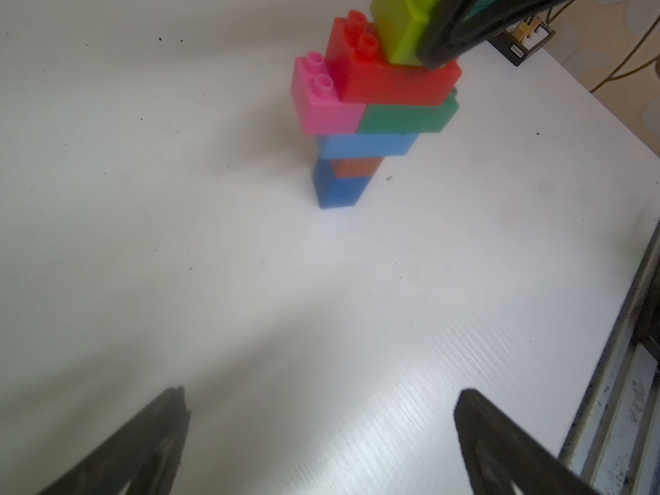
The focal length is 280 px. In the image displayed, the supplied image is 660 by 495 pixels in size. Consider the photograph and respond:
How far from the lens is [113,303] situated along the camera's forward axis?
0.154m

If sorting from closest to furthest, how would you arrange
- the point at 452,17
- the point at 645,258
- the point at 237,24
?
the point at 452,17 → the point at 237,24 → the point at 645,258

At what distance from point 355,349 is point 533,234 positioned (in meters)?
0.222

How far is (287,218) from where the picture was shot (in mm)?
208

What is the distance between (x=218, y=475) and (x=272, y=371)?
0.053m

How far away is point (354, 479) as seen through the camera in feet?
0.517

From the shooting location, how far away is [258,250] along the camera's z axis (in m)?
0.191

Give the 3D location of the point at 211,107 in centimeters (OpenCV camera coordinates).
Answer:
(-9.8, -10.8, 22.5)

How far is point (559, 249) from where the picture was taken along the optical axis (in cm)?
28.4

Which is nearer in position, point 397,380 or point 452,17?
point 452,17

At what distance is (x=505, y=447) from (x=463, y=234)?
205 mm

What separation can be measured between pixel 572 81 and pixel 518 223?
347 mm

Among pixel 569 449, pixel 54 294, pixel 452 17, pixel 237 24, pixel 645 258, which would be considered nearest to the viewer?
pixel 452 17

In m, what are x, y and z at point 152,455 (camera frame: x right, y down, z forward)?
(-0.050, 0.055, 0.077)

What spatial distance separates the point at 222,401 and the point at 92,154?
0.176 meters

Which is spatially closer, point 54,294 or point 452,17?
point 452,17

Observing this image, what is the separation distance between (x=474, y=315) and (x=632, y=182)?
35.4cm

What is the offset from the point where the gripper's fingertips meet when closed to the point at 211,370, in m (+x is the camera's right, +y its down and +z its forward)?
(-0.065, 0.016, 0.061)

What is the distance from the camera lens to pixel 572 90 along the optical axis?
0.436m

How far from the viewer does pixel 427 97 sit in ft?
0.498

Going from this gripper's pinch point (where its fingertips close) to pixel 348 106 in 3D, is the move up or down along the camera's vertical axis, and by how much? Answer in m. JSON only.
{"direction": "up", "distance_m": 0.117}

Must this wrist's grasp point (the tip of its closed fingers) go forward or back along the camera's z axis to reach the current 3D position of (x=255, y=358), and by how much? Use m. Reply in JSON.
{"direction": "forward", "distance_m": 0.070}

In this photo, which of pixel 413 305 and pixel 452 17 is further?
pixel 413 305

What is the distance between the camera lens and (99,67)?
0.209m

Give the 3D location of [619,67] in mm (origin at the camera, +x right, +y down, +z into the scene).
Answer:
(473, -276, 464)

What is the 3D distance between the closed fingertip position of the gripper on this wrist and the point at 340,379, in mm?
85

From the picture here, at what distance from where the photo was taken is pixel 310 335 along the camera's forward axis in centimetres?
18.0
